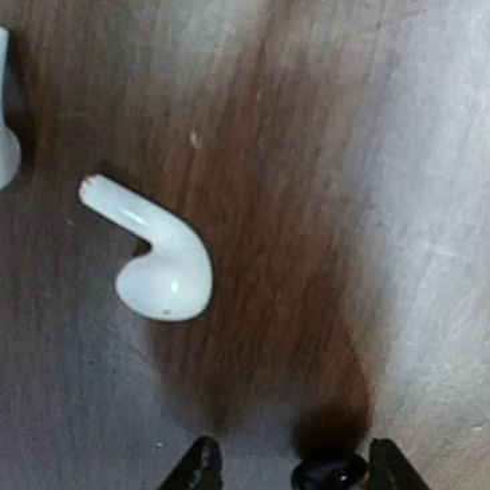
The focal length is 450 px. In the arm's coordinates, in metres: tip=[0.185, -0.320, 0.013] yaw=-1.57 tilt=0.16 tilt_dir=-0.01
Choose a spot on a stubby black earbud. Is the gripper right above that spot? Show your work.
Stubby black earbud: pixel (331, 483)
Where the gripper would land: (294, 440)
Error right in the picture ~ 0.009 m
Error up in the picture ~ -0.005 m
Picture right, in the arm's axes = (cos(yaw), sin(yaw)) = (cos(-1.57), sin(-1.57)) = (0.001, -1.000)
Picture up, in the arm's axes = (-sin(yaw), cos(yaw)) = (1.000, 0.001)
Move = error right * picture right + error up * picture up = 0.009 * (0.001, -1.000) + (-0.005) * (1.000, 0.001) = (-0.005, -0.009) m
Target = tip + move = (0.185, -0.320) + (-0.005, -0.009) = (0.180, -0.329) m
Length of the move = sqrt((-0.005)**2 + (-0.009)**2) = 0.010 m
Lined up (within 0.02 m)? 0.010 < 0.02, so yes
